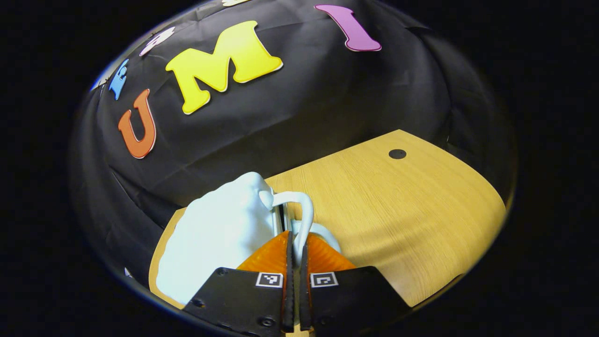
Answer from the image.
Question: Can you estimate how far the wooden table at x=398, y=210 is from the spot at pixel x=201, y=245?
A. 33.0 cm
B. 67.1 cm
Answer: A.

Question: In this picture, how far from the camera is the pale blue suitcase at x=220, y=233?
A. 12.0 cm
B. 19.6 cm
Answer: A.

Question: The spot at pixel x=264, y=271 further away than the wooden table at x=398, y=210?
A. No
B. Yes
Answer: A.

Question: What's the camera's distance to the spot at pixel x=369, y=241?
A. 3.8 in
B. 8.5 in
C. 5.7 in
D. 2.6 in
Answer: B.

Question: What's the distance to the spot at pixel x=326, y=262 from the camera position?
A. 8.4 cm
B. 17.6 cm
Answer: A.

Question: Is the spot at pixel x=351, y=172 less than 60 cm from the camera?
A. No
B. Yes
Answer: B.

